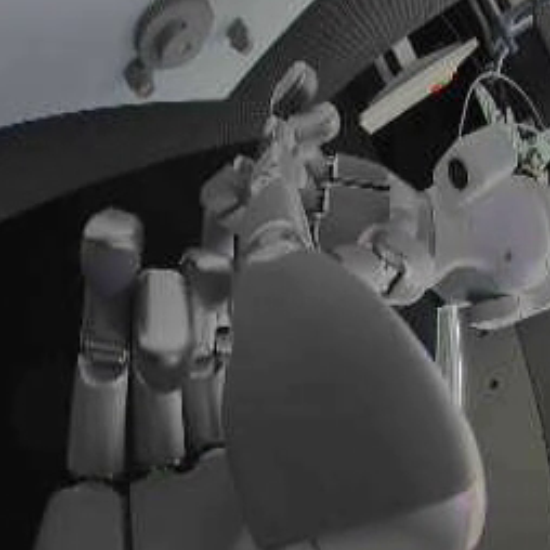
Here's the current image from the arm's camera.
depth of point <48, 72>
In millimetres, please. Roughly is fine. Answer in a sentence. Answer: The depth is 133 mm.
Any idea how far point <92, 59> is from point <494, 434>? In millimetres, please. Roughly is fine. Tell me briefly. Answer: 2479 mm
Checking: how far is point <107, 128> from my camera right now? In millimetres, please. Roughly is fine. Answer in a sentence. Answer: The camera is 237 mm from point <107, 128>.
In terms of depth, which comes first from the camera: point <204, 124> or point <230, 20>? Tell me briefly. Answer: Point <230, 20>.
Determine the distance from point <204, 124> to point <107, 128>. In millimetres, please. Roughly is fine. Answer in a sentence. Answer: I'd say 171 mm.
